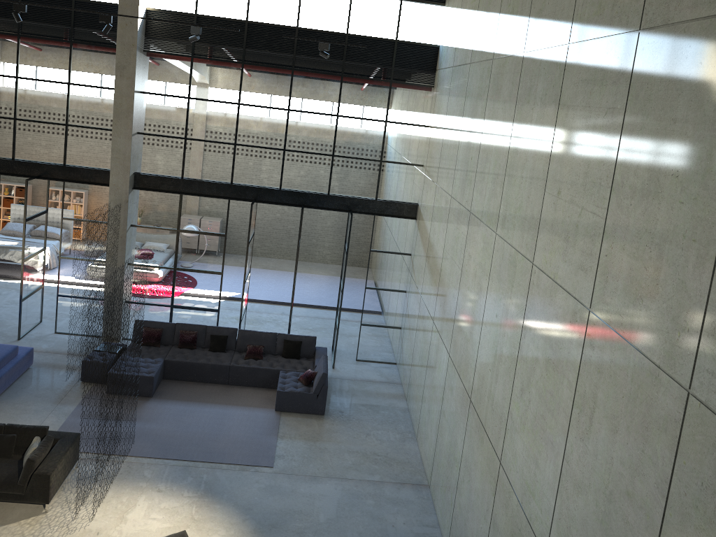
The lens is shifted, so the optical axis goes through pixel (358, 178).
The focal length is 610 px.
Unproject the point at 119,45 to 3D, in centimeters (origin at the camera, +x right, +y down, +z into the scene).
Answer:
(-490, -275, 1259)

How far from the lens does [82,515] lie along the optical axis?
8.36 meters

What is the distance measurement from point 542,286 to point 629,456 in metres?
2.08

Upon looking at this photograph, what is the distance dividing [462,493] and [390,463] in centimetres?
261

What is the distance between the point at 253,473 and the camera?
383 inches

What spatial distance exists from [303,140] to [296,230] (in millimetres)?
8780

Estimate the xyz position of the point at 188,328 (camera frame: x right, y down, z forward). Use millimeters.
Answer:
(-3595, 3183, 13009)

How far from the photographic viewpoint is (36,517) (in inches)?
324

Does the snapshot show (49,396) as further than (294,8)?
No

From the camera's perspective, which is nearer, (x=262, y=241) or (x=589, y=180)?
(x=589, y=180)

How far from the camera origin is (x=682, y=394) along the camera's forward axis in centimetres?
377

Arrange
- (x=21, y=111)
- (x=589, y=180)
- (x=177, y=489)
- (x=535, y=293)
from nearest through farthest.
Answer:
(x=589, y=180)
(x=535, y=293)
(x=177, y=489)
(x=21, y=111)

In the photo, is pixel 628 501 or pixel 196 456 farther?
pixel 196 456

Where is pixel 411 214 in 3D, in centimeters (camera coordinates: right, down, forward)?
(121, 80, 1390)

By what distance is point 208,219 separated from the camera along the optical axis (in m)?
13.7

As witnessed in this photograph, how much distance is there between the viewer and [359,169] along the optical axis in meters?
13.7

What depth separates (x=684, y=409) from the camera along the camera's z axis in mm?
3735

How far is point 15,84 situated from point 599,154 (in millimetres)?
12284

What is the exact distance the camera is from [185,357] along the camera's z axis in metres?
12.5

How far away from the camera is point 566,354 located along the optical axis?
5433mm

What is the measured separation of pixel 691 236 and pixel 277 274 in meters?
16.9

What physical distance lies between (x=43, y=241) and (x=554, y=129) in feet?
39.7

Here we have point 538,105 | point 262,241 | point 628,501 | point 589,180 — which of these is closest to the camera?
point 628,501
